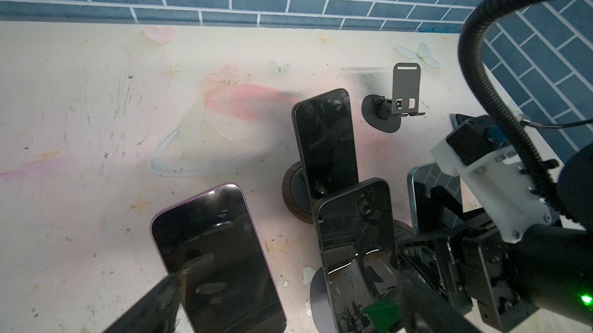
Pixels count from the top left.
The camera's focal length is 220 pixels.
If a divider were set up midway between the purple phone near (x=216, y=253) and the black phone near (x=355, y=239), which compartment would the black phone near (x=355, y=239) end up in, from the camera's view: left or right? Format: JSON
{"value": "right"}
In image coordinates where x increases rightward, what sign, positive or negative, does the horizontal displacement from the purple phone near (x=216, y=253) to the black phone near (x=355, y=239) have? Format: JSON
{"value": "positive"}
